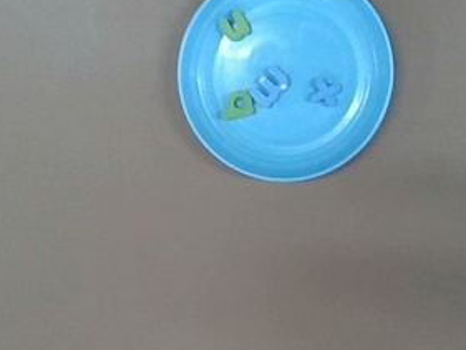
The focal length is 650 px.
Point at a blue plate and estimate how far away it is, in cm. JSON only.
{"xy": [284, 53], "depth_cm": 61.6}
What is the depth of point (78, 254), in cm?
66.6
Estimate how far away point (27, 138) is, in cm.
64.7
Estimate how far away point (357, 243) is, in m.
0.65
